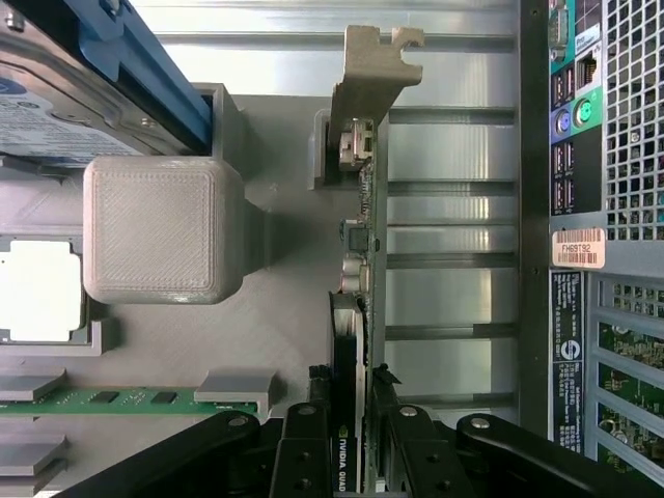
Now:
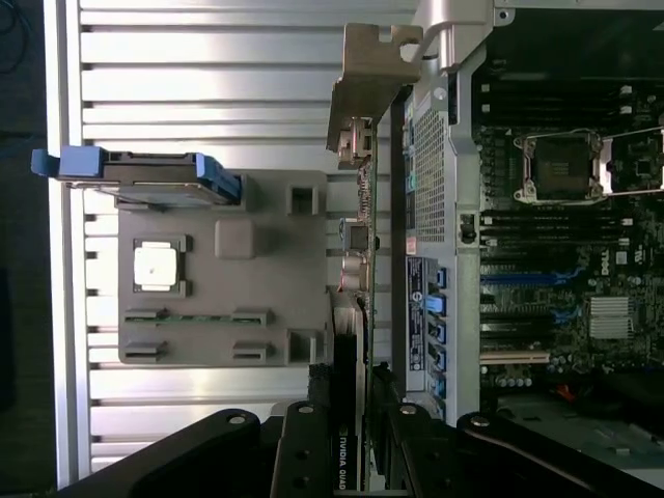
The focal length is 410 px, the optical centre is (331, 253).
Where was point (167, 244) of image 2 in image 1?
[63, 245]
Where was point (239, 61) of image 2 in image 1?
out of view
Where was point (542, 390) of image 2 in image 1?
out of view
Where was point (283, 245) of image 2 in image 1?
[303, 247]
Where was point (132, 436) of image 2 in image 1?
out of view
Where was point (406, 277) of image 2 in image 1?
[549, 309]
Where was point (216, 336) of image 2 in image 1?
[168, 429]
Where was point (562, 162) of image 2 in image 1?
out of view
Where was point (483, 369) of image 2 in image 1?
out of view
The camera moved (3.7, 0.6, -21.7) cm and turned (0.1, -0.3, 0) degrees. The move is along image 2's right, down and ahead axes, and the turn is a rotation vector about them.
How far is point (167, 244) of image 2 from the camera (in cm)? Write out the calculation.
Same point in image 1: (63, 245)
Lens distortion: small
Corrected for the turn = (63, 245) rotated by (-0.1, 0.3, 0) degrees = (66, 246)
Shift in x = 66 - 167 = -101 px
Pixels from centre = 66 - 331 = -265 px
Depth = (focal length * move right - pixels from centre * move ahead) / shift = (410 * 3.7 - (-265) * (-21.7)) / (-101) = (1517 - 5750.5) / (-101) = -4233.5 / (-101) = 41.9 cm
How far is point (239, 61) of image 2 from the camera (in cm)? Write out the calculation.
Same point in image 1: out of view, so can't triangulate
Depth ~ 43.5 cm
